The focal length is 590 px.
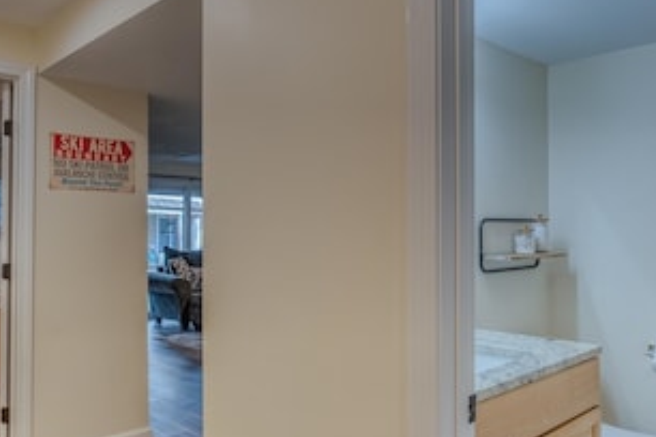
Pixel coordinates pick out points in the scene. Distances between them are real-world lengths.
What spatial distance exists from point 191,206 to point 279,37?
28.5 feet

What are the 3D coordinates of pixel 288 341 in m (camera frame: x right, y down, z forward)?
(-0.09, 0.30, 1.47)

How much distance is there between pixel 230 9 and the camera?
1.69 m

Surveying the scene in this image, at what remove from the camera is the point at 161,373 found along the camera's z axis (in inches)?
217

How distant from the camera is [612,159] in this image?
2.85 metres

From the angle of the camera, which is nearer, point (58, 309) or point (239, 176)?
point (239, 176)

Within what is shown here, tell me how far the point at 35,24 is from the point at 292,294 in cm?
255

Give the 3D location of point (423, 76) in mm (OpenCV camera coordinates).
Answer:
(189, -276, 1133)

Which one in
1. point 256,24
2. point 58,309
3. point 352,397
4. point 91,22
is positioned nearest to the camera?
point 352,397

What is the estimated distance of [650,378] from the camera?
8.84 feet

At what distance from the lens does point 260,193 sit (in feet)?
5.13

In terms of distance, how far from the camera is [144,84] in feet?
11.4

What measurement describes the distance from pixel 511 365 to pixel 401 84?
0.96 m

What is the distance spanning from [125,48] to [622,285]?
103 inches

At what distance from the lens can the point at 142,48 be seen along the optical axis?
109 inches

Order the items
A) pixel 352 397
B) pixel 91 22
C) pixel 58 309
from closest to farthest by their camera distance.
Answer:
pixel 352 397
pixel 91 22
pixel 58 309

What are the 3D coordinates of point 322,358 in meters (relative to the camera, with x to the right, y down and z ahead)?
(-0.01, 0.32, 1.37)

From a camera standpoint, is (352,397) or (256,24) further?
(256,24)

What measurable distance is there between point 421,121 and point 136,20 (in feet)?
5.52

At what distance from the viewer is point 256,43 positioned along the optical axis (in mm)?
1584

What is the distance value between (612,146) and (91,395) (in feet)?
10.2

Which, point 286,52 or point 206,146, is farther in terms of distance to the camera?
point 206,146

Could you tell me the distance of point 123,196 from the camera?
3553 millimetres
